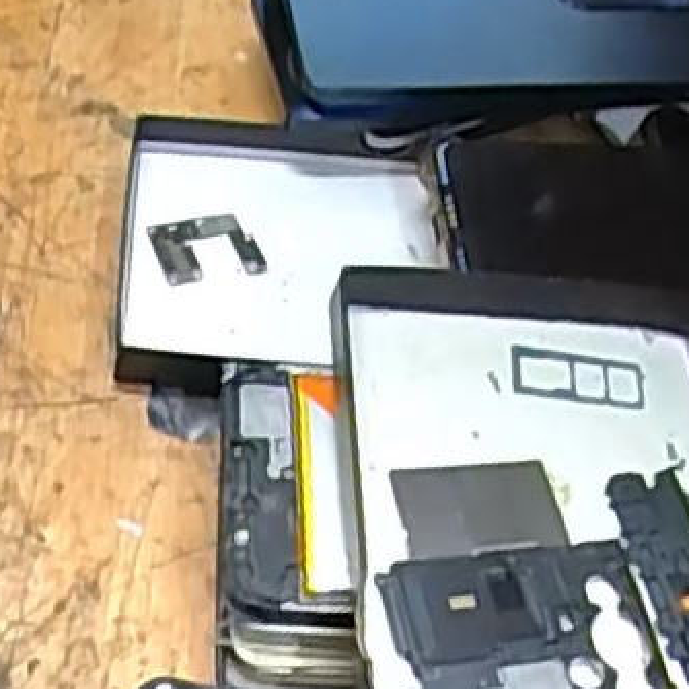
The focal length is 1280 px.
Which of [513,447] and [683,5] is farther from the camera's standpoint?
[683,5]

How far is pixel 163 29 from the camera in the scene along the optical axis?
18.49 inches

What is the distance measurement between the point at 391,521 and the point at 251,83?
196 millimetres

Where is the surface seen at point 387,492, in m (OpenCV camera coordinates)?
(0.011, 0.038, 0.328)

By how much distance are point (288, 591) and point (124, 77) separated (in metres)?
0.22

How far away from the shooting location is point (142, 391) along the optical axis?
373 millimetres

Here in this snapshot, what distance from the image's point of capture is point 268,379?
1.163ft

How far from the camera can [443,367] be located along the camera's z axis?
0.35m

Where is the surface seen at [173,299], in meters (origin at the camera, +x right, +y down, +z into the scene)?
(-0.053, -0.014, 0.394)

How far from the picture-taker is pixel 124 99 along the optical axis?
44.7cm

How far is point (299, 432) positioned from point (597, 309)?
9.3 cm

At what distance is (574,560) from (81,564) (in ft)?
0.42

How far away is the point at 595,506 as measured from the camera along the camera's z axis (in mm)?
338

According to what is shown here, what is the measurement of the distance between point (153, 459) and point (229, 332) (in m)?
0.05

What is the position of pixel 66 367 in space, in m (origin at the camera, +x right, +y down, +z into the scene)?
(-0.082, 0.007, 0.375)

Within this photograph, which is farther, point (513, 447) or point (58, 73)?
point (58, 73)

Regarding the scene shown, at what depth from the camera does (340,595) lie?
0.32m

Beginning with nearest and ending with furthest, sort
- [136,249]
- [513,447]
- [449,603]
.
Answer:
[449,603] < [513,447] < [136,249]

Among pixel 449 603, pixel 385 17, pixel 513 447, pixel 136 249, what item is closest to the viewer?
pixel 449 603

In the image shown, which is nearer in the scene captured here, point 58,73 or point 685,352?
point 685,352

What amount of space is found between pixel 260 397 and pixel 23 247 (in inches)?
4.12

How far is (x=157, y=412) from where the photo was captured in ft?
1.22

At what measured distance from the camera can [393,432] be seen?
33.7 centimetres
